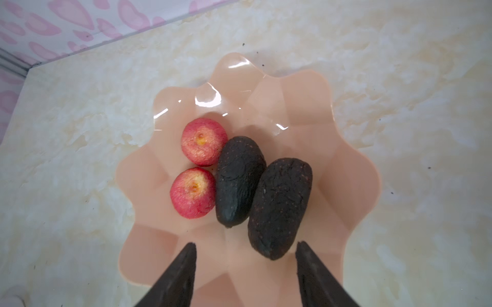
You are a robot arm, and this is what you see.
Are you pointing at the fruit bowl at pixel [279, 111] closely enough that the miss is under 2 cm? No.
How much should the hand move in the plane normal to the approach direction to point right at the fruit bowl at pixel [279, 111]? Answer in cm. Right: 4 cm, up: 4 cm.
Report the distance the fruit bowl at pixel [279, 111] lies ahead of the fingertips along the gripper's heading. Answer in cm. Approximately 13 cm.
